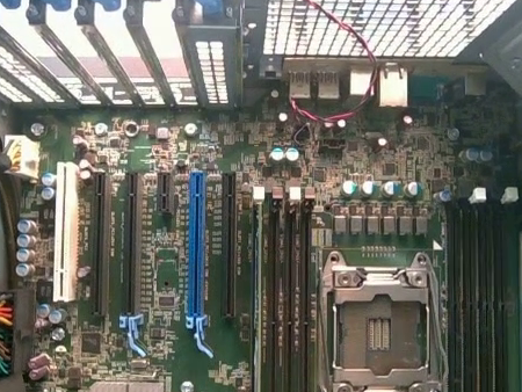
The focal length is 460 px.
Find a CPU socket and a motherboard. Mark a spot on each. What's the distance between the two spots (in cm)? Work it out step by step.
CPU socket: pixel (377, 349), depth ~ 28.9 cm
Motherboard: pixel (217, 259), depth ~ 29.4 cm
Difference across the image ~ 11.7 cm
Depth difference = 29.4 - 28.9 = 0.5 cm
Total distance = sqrt(difference across the image**2 + depth difference**2) = sqrt(11.7**2 + 0.5**2) = 11.7 cm
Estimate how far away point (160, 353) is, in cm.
29.1
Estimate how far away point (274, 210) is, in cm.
29.1
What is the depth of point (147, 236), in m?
0.29
